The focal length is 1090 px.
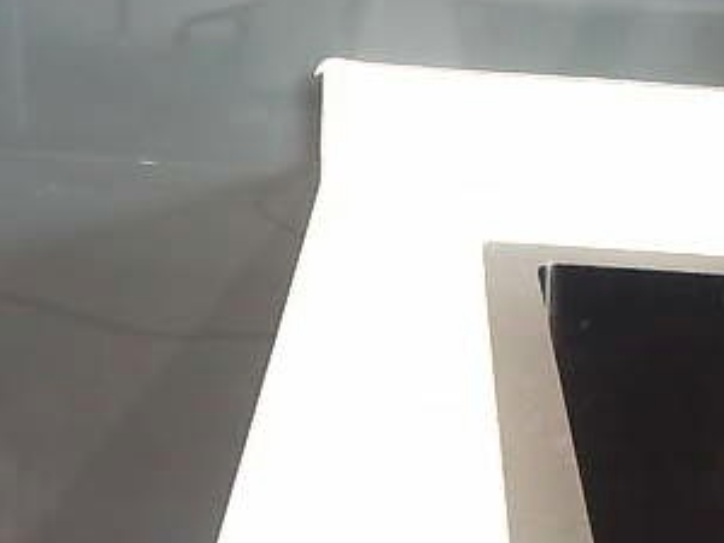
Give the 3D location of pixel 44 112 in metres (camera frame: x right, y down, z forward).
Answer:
(-0.175, -0.088, 0.622)

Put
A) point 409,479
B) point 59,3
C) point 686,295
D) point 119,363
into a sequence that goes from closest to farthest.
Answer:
point 409,479 → point 686,295 → point 59,3 → point 119,363

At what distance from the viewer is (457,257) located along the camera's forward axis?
0.496m

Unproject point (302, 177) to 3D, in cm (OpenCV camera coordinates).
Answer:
(-3.4, -5.4, 63.2)

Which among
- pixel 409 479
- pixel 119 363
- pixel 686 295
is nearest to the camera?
pixel 409 479

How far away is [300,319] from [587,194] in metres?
0.229

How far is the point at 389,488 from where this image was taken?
327mm

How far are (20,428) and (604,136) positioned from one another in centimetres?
39.7

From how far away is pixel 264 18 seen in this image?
0.601m

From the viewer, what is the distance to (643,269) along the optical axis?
483 mm

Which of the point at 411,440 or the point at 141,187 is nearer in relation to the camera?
the point at 411,440

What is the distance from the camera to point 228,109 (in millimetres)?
619

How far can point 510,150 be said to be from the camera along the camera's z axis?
615mm

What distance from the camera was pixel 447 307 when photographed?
44.5 cm

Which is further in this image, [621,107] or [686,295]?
[621,107]

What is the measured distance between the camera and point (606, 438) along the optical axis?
1.678 ft

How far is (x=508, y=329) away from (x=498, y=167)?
209 mm

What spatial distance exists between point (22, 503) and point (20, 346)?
110mm

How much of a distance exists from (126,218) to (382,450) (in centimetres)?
34.1

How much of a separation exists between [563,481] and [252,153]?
0.348 meters

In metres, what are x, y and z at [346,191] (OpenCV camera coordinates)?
(-0.008, -0.041, 0.570)

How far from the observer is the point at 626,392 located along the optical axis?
50.3 centimetres

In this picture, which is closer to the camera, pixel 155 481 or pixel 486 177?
pixel 486 177
